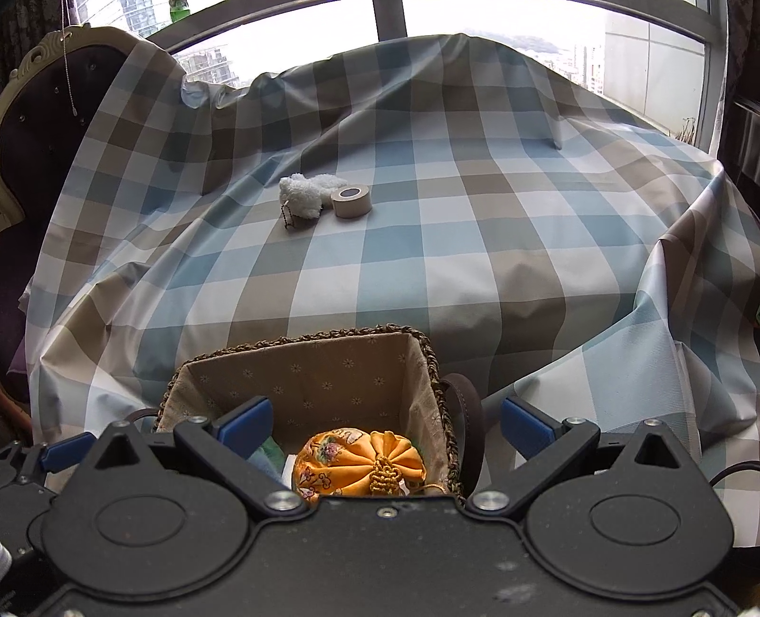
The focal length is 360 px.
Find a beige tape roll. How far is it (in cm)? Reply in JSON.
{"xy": [352, 200], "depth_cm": 40.2}
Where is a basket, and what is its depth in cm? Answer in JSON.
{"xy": [304, 340], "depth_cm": 28.6}
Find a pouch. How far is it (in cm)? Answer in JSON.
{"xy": [356, 458], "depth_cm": 19.5}
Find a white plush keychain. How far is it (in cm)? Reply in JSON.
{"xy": [307, 190], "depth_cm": 40.3}
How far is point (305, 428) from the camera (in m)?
0.323
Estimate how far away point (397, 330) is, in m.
0.277
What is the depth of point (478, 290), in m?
0.304
